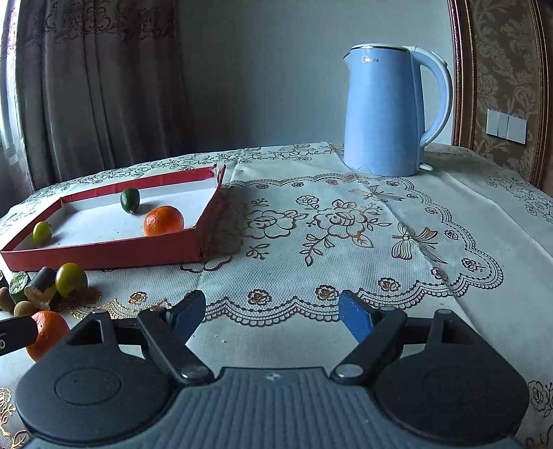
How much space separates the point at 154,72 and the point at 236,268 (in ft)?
3.944

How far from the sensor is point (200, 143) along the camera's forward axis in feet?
4.204

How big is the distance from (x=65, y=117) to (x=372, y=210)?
96.1 centimetres

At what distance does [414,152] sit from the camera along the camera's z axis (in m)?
0.394

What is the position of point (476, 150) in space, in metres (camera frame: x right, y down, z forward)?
(0.689, -0.259, 0.686)

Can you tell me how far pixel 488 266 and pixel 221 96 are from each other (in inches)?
47.99

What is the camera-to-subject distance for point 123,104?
0.845 meters

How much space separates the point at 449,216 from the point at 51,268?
1.578 ft

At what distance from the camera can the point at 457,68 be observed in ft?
1.919

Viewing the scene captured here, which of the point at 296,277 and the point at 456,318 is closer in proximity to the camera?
the point at 456,318

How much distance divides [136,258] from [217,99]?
3.663 ft

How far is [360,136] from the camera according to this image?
41.8cm

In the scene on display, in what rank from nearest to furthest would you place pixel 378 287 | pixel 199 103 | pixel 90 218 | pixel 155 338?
pixel 155 338 → pixel 378 287 → pixel 90 218 → pixel 199 103

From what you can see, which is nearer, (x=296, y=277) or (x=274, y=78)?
(x=296, y=277)

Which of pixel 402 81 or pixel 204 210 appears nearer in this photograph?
pixel 204 210

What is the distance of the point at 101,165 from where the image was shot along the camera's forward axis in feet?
2.711

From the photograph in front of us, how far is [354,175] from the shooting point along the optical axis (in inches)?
16.13

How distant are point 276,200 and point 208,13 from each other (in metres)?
1.191

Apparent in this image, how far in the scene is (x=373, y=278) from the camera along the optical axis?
0.668ft

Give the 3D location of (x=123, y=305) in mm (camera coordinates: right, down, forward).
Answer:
(-128, 67, 186)

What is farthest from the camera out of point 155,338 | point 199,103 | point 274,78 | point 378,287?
point 199,103

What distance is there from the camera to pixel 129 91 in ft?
2.963

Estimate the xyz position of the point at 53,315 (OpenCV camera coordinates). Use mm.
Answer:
(-167, 67, 135)
